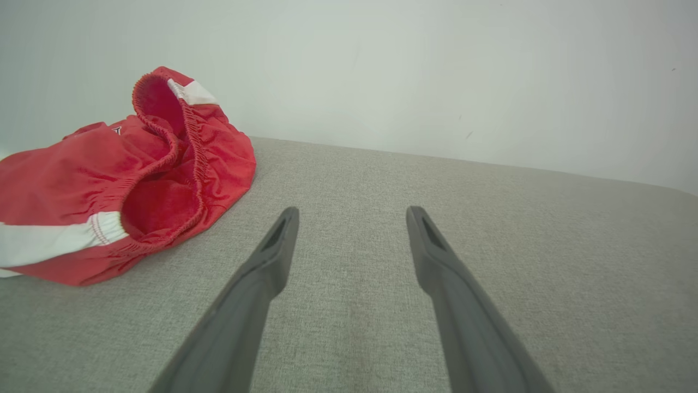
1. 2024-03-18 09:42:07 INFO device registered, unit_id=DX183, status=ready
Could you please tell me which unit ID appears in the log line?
The unit ID in the log line is DX183.
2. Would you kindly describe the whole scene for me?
A crumpled red item with white bands lies at the left on a plain grey surface, with a pale wall behind it. Two dark gripper fingers reach in from the bottom of the view, and the space between them is empty.
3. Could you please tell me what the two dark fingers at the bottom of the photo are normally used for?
They are normally used for grasping and holding objects.
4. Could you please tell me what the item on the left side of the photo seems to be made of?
Fabric, with elasticated edges
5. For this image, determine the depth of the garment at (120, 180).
19.4 cm
